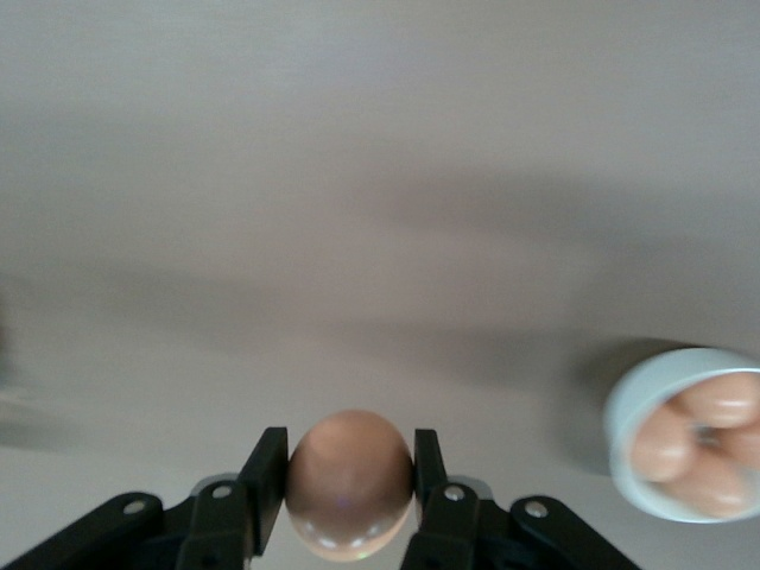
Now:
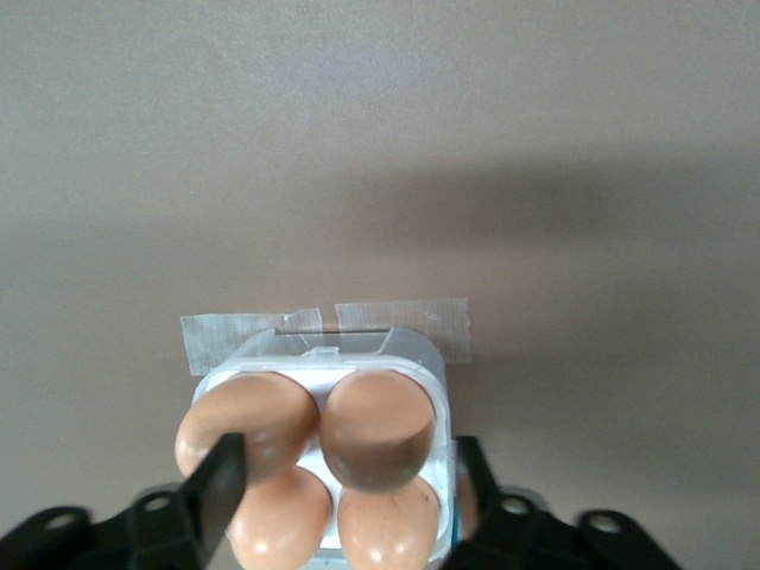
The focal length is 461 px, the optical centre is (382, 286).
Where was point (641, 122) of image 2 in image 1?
[67, 168]
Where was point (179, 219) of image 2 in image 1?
out of view
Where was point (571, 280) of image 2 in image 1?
[43, 252]
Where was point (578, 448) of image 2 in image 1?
[66, 358]
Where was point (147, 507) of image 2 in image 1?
on the gripper
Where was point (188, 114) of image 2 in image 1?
out of view
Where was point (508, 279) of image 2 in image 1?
[5, 243]
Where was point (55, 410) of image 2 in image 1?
out of view
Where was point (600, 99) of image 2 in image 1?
[41, 148]
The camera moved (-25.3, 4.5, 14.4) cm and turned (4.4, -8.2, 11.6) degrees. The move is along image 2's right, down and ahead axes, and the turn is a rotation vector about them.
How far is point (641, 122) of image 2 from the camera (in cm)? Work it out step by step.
Same point in image 1: (67, 168)
Lens distortion: small
Corrected for the turn = (67, 168) rotated by (-4.4, 8.2, -11.6) degrees = (146, 266)
Shift in x = 146 − 641 = -495 px
Pixels from centre = 146 − 382 = -236 px
Depth = (focal length × move right − pixels from centre × move ahead) ÷ shift = (461 × (-25.3) − (-236) × 14.4) ÷ (-495) = (-11663.3 − (-3398.4)) ÷ (-495) = -8264.9 ÷ (-495) = 16.7 cm
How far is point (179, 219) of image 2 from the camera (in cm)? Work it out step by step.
Same point in image 1: out of view, so can't triangulate
Depth ≈ 19.5 cm
